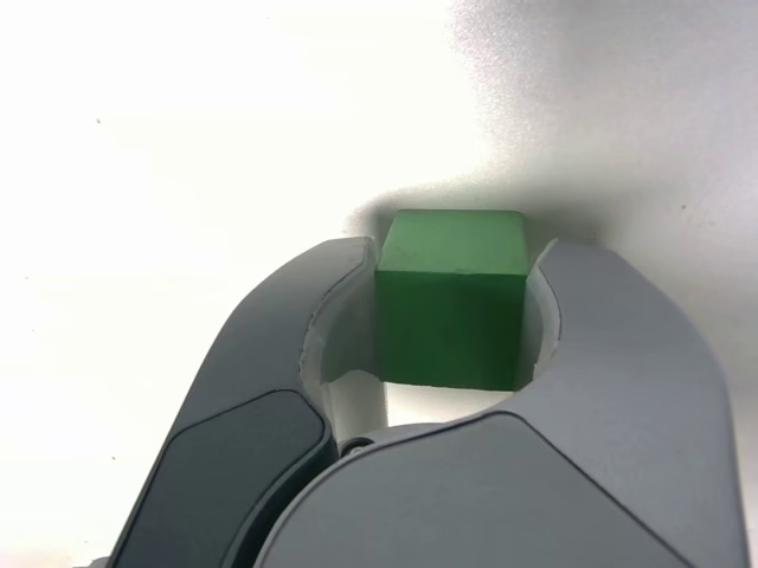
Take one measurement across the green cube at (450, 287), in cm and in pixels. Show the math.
Actual span ≈ 5.3 cm
Endpoints: (444, 386), (456, 210)
Span in the image = sqrt((456 - 444)^2 + (386 - 210)^2) = 176 px
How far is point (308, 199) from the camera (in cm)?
15.5
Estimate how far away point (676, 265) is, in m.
0.142
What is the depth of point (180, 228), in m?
0.172
